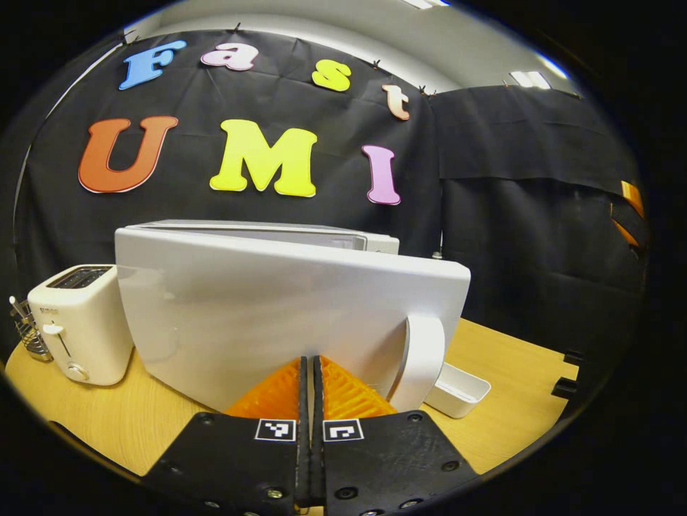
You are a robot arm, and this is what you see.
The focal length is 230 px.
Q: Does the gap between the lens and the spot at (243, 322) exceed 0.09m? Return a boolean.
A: true
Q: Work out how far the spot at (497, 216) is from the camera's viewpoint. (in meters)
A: about 0.87m
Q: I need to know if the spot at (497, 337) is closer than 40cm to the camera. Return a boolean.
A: false
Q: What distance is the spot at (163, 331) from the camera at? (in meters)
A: about 0.14m
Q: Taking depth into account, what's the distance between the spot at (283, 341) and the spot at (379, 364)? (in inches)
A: about 3in
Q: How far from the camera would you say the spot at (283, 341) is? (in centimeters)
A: about 14cm
